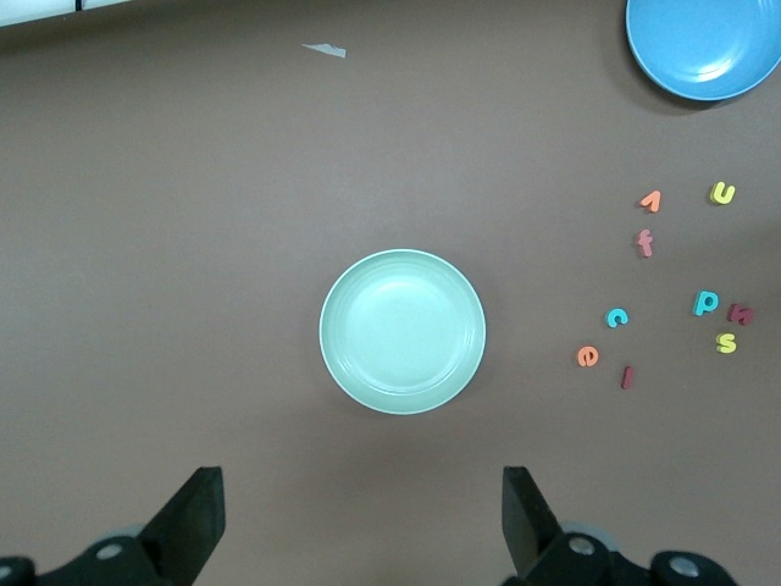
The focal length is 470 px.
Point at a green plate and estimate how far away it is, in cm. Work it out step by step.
Location: (403, 320)
Edge pixels: (320, 332), (485, 332)
Apparent size = 485 - 320 = 165 px
Physical size ~ 19.5 cm
Distance = focal length * physical size / apparent size = 470 * 19.5 / 165 = 55.5 cm
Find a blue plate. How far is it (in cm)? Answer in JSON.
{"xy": [705, 49], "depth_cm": 56.7}
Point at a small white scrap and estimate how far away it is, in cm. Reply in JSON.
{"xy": [330, 49], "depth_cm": 56.9}
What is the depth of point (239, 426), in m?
0.59
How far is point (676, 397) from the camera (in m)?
0.59
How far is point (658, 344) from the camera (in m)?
0.59
